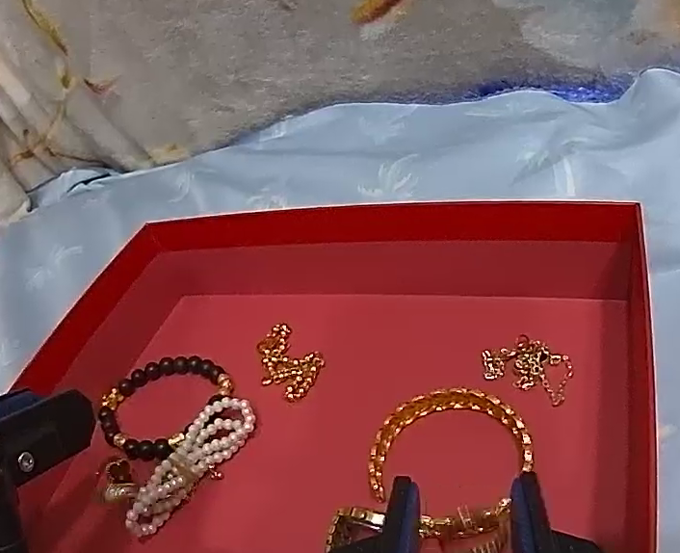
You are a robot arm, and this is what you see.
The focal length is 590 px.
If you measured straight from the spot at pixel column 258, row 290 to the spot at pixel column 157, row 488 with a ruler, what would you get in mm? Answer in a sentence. My estimate is 123 millimetres.
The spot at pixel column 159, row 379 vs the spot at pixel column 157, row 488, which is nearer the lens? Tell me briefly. The spot at pixel column 157, row 488, I think.
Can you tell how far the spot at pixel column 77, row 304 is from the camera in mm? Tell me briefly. About 263 millimetres from the camera.
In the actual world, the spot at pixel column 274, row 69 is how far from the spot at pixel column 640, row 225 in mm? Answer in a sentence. I'd say 311 millimetres.
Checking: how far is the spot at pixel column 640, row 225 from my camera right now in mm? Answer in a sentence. It's about 196 millimetres away.
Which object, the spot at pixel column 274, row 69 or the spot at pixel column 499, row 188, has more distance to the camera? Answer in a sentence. That would be the spot at pixel column 274, row 69.
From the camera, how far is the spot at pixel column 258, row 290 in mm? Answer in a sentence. Its depth is about 306 millimetres.
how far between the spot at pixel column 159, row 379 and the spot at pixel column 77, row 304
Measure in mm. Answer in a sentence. I get 54 millimetres.
